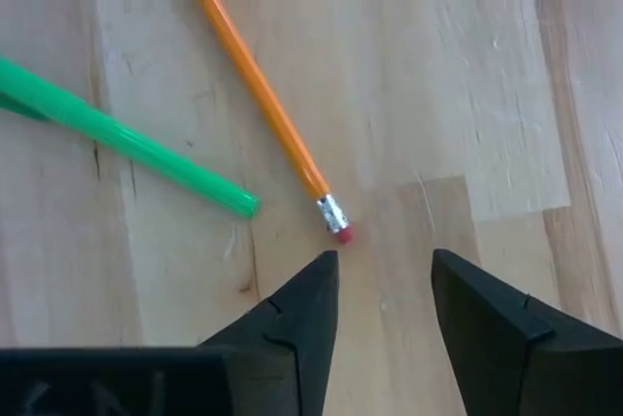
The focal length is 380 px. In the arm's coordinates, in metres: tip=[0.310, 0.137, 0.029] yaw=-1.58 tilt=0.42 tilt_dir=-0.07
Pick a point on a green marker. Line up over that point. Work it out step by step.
Green marker: at (22, 93)
Where the gripper would land: (382, 260)
Error right in the image ≈ -0.132 m
Error up in the image ≈ 0.062 m
Image right, in the arm's axes = (cos(yaw), sin(yaw)) = (cos(-1.58), sin(-1.58)) = (-0.009, -1.000)
Image up, in the arm's axes = (-sin(yaw), cos(yaw)) = (1.000, -0.009)
Move = error right · image right + error up · image up = -0.132 · (-0.009, -1.000) + 0.062 · (1.000, -0.009) = (0.063, 0.131) m
Target = tip + move = (0.310, 0.137) + (0.063, 0.131) = (0.373, 0.268) m
Length of the move = √(0.063² + 0.131²) = 0.145 m
Lined up before the move (within 0.02 m)? 0.145 ≥ 0.02, so no
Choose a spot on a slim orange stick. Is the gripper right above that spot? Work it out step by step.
Slim orange stick: at (240, 59)
Where the gripper would land: (382, 260)
Error right in the image ≈ -0.056 m
Error up in the image ≈ 0.078 m
Image right, in the arm's axes = (cos(yaw), sin(yaw)) = (cos(-1.58), sin(-1.58)) = (-0.009, -1.000)
Image up, in the arm's axes = (-sin(yaw), cos(yaw)) = (1.000, -0.009)
Move = error right · image right + error up · image up = -0.056 · (-0.009, -1.000) + 0.078 · (1.000, -0.009) = (0.079, 0.055) m
Target = tip + move = (0.310, 0.137) + (0.079, 0.055) = (0.389, 0.192) m
Length of the move = √(0.079² + 0.055²) = 0.096 m
Lined up (within 0.02 m)? 0.096 ≥ 0.02, so no
